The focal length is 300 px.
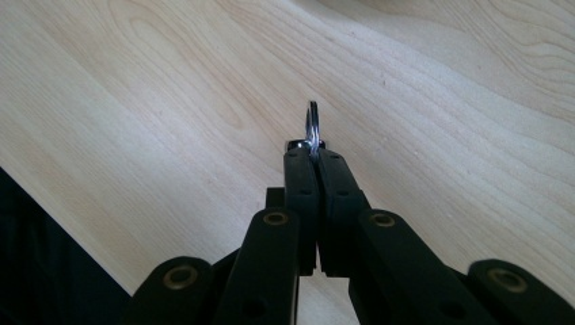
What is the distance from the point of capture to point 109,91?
0.196m

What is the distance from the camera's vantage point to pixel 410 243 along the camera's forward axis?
6.5 cm

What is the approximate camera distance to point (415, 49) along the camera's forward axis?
0.178 meters

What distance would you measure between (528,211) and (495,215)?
1.9cm

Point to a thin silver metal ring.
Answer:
(312, 129)

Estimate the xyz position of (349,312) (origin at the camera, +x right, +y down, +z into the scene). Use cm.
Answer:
(3.9, 9.4, 18.4)

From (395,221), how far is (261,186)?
4.85 inches

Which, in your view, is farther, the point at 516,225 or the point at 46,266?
the point at 46,266

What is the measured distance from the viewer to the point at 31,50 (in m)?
0.201

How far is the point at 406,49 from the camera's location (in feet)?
0.587

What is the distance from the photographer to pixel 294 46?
0.185 meters

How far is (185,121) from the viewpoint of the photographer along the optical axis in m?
0.192

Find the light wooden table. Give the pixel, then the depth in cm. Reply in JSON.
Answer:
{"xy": [168, 102], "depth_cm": 19.3}

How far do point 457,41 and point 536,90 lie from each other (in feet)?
0.177

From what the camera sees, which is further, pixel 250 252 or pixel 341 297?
pixel 341 297

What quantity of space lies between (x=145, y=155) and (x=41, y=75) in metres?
0.094

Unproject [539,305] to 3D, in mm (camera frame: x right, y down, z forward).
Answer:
(44, 25, 51)

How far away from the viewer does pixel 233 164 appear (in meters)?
0.189

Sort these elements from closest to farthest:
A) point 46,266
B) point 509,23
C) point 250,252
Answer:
point 250,252
point 509,23
point 46,266
